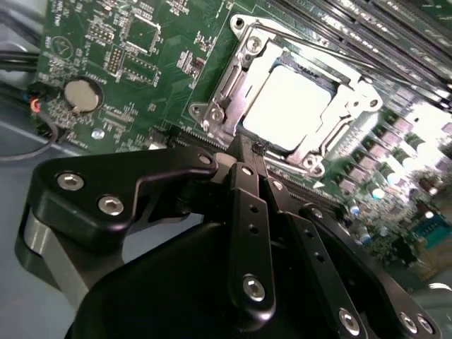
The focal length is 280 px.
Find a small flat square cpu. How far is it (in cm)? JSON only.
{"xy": [287, 106], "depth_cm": 16.5}
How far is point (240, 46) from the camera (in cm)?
15.2
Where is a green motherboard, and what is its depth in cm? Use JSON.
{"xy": [128, 63], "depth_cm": 16.3}
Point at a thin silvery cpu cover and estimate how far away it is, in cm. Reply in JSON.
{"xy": [233, 83], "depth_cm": 16.2}
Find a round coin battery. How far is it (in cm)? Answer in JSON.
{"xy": [78, 94], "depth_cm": 16.8}
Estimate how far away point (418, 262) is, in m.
0.207
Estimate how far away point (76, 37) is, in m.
0.157
